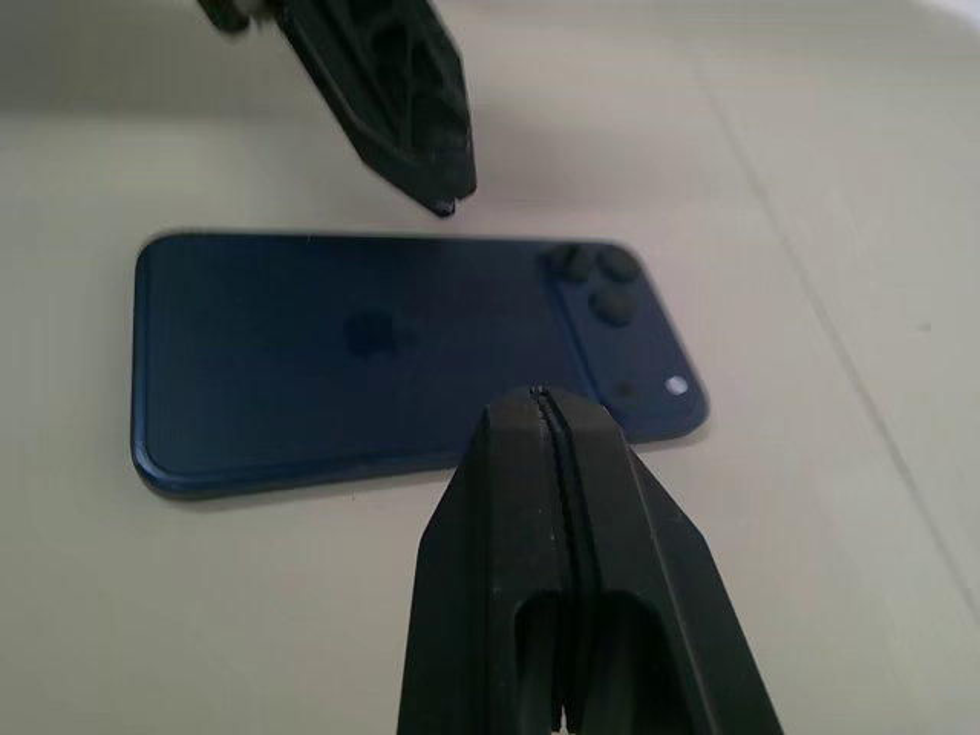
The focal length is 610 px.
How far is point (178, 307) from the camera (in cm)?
15.6
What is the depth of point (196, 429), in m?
0.141
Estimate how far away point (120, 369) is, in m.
0.149
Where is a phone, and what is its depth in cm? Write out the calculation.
Position in the image: (400, 345)
Edges: (133, 365), (689, 365)
Apparent size = 689 - 133 = 556 px
True size ~ 16.3 cm
Depth = focal length * true size / apparent size = 610 * 16.3 / 556 = 17.9 cm
